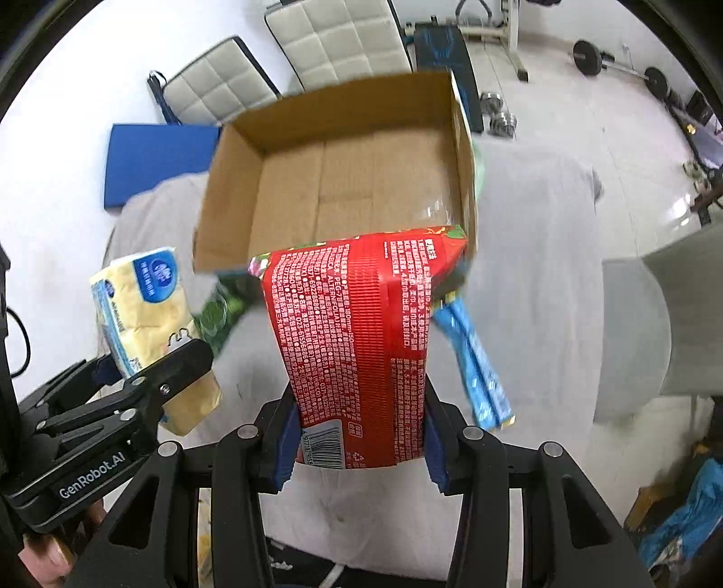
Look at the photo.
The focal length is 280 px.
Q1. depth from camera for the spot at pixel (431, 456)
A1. It's 8.0 cm away.

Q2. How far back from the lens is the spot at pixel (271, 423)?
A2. Around 8.3 cm.

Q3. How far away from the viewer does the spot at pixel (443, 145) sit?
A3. Looks like 32.5 cm.

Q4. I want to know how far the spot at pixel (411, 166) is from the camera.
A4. I'd say 33.9 cm.

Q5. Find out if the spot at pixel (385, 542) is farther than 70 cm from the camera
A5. Nope

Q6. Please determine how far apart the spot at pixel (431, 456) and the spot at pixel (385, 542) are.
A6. Around 36.0 cm, point to point.

